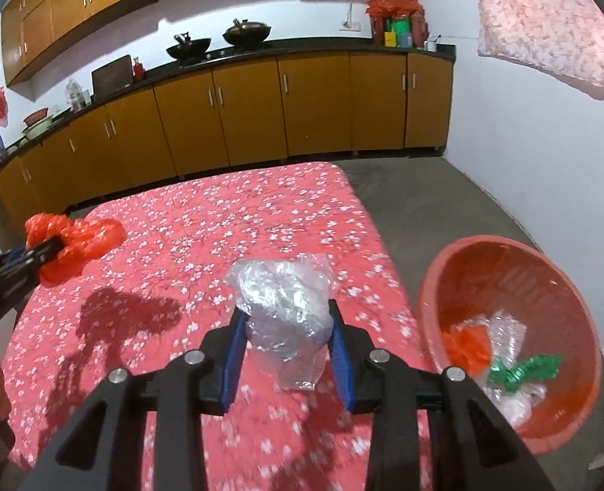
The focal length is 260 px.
Q: Using depth, how far is the spot at pixel <438, 87> from the orange basket near <480, 252>?
A: Estimated: 1.62m.
Q: Next: depth of the spot at pixel <266, 144> minus depth of the orange basket near <480, 252>.
A: 1.23m, approximately.
Q: Please verify whether the lens is less than 3m from the spot at pixel <438, 87>. Answer yes or no.
A: yes
Q: Is the distance from the camera to the spot at pixel <457, 163> greater than the distance to the spot at pixel <258, 83>? Answer yes or no.
A: yes
Q: Find the distance between the spot at pixel <128, 130> and the camera.
A: 1.27m.
